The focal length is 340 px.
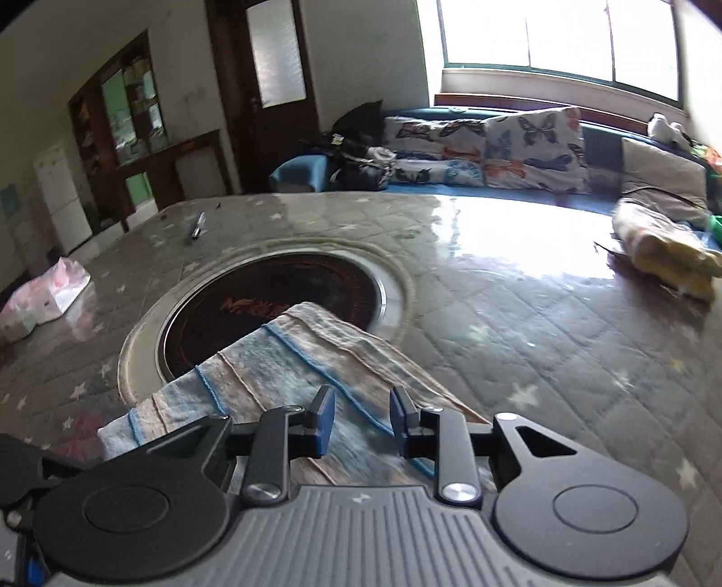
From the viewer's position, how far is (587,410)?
18.3cm

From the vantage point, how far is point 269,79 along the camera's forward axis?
2260 mm

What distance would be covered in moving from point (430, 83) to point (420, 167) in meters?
0.684

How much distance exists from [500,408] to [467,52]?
2.802 m

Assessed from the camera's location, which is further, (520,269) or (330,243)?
(330,243)

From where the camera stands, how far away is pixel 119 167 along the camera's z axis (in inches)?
79.40

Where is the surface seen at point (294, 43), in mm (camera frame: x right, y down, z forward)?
(-532, -2155, 2006)

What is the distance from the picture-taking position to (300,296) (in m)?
0.339

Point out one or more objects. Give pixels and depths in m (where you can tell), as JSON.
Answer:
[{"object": "pen", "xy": [198, 224], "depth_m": 0.552}, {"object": "pink bag", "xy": [49, 289]}, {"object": "hotplate", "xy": [275, 297], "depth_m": 0.344}]

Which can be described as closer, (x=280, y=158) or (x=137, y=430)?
(x=137, y=430)

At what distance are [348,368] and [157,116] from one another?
3.967 meters

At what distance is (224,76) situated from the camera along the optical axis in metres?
2.045

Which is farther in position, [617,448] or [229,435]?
[617,448]

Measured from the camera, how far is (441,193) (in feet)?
4.749

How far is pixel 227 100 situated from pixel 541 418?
2926mm

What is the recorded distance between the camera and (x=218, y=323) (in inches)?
12.61

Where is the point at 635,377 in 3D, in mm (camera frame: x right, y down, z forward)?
(213, 50, 192)

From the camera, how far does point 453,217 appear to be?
1.461ft
